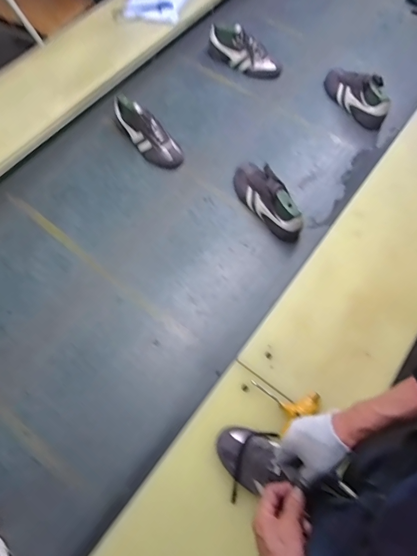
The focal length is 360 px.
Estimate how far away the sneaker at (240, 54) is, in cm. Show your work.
Edge pixels: (210, 30), (280, 73)
Real span across the view ≈ 24.6 cm
Apparent span = √((280 - 210)² + (73 - 30)²) = 82 px
Depth = focal length · real span / apparent span = 360 · 24.6 / 82 = 108.0 cm
